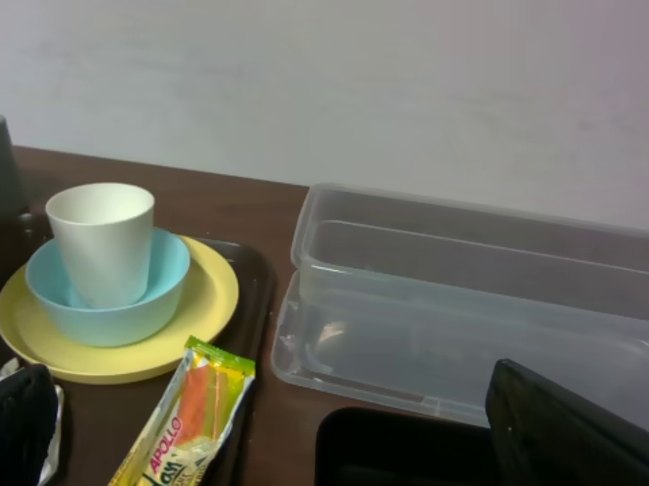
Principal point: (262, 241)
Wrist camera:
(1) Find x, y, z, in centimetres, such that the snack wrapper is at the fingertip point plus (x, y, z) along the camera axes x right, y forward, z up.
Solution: (-4.3, 15.6, -7.4)
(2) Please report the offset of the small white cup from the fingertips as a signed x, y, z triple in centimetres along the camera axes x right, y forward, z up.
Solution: (-11.5, 22.0, 0.8)
